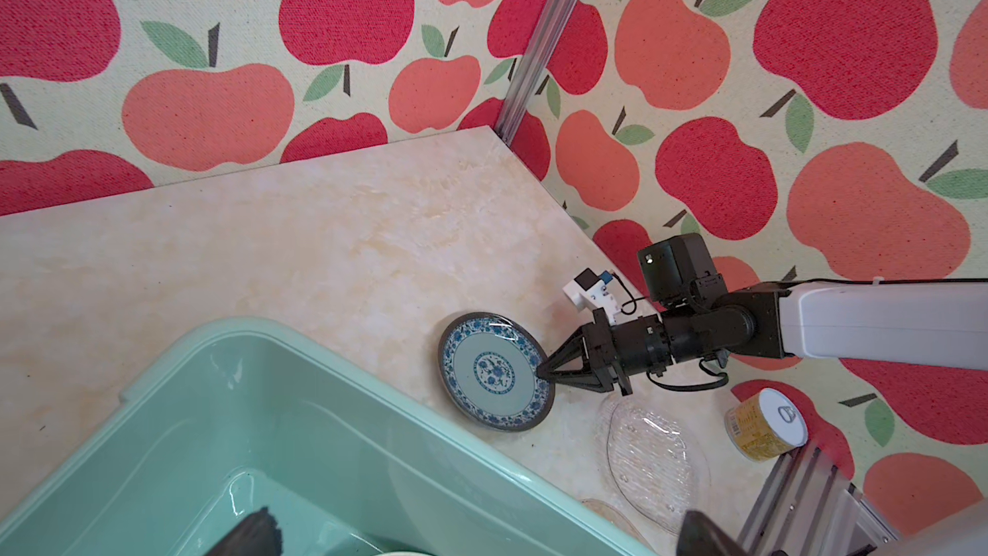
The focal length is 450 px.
The estimated width of the yellow can at (765, 426) is 94 millimeters.
The yellow can at (765, 426) has a depth from the camera of 583 millimeters.
